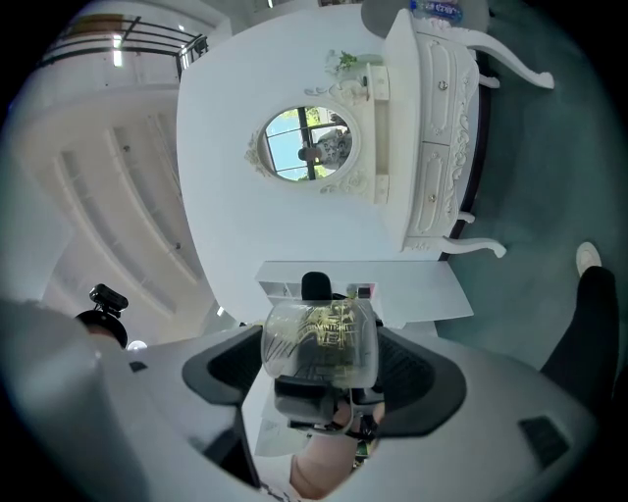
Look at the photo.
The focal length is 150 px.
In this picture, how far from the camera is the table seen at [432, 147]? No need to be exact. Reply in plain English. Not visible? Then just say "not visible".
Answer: About 37 centimetres from the camera.
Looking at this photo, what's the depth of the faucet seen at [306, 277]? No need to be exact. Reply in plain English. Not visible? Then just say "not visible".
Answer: not visible
